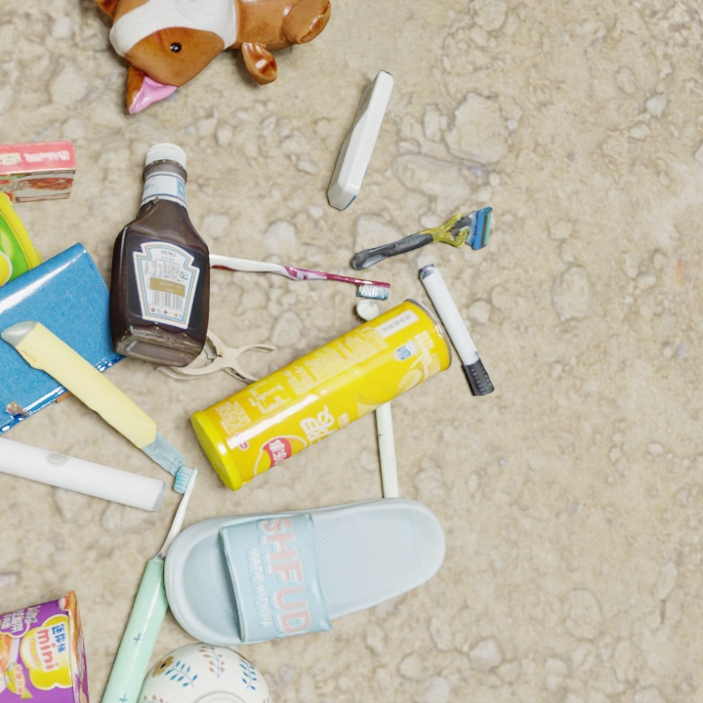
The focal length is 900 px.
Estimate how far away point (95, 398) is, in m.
0.70
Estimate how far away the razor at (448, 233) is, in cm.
82.9
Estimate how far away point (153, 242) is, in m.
0.71
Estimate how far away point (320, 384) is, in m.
0.70
